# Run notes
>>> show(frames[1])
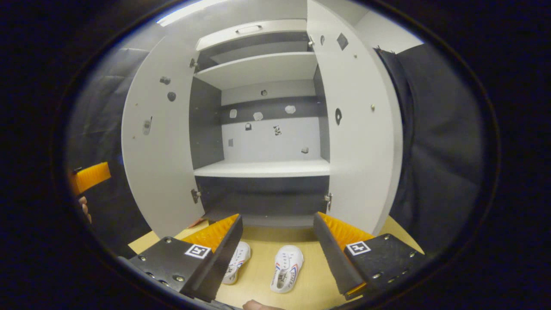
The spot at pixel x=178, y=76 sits 30 centimeters from the camera.
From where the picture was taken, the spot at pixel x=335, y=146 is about 31 centimeters away.
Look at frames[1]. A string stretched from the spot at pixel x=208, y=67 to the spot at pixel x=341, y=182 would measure 74 centimeters.
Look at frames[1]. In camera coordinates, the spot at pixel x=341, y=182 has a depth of 28 centimeters.
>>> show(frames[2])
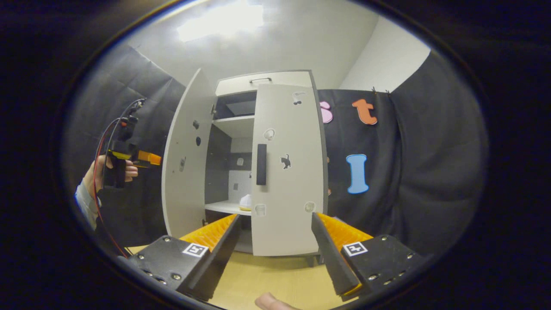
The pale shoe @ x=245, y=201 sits 50 centimeters from the camera.
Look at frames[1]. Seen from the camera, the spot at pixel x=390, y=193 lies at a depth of 11 centimeters.
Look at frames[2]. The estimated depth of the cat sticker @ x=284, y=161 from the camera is 45 centimeters.
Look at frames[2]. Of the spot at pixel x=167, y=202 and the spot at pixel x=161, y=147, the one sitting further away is the spot at pixel x=161, y=147.
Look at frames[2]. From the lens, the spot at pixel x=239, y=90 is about 61 centimeters away.
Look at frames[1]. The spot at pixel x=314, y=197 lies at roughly 57 centimeters from the camera.
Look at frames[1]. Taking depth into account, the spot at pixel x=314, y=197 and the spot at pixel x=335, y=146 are 35 centimeters apart.
